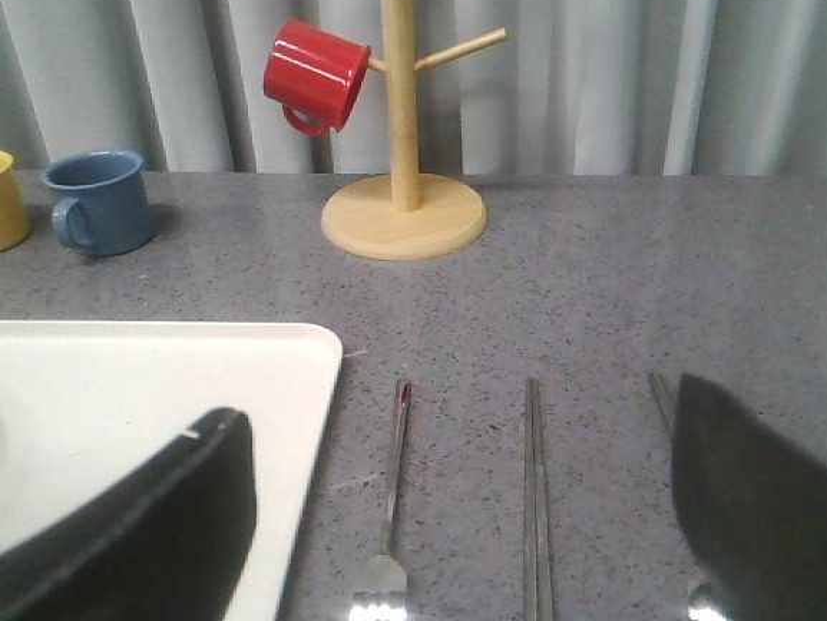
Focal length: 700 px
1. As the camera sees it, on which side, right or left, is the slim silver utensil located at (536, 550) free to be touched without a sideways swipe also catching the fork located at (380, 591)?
right
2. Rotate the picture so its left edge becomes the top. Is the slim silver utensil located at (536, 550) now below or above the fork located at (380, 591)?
below
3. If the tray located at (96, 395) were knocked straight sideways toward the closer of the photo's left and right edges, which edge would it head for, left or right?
left
